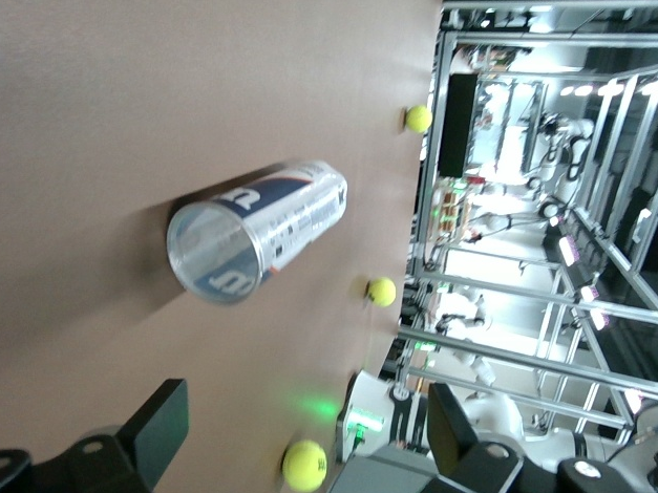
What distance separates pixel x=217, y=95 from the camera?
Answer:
12.5 inches
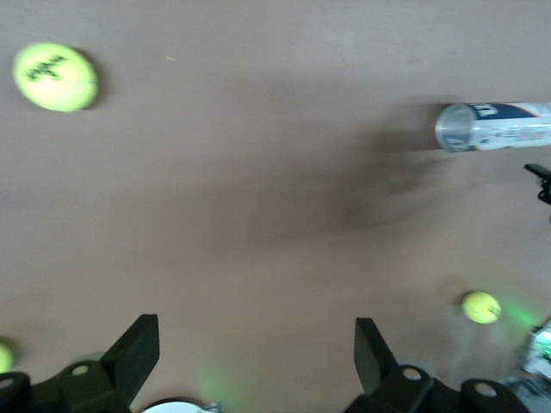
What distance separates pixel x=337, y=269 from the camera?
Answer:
24.1 inches
